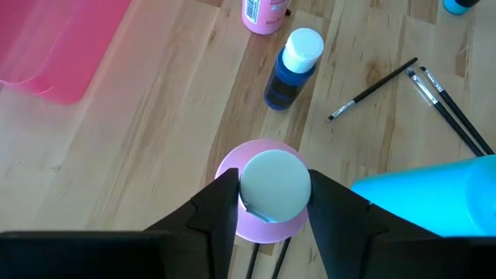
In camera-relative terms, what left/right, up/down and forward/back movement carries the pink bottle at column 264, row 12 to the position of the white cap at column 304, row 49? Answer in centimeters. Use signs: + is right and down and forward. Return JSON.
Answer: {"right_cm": 2.4, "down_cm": 6.8, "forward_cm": -7.8}
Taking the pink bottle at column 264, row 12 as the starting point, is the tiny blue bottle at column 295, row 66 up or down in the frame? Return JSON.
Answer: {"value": "down"}
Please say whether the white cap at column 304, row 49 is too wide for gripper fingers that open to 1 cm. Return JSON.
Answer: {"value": true}
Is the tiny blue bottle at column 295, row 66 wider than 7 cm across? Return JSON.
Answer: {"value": false}
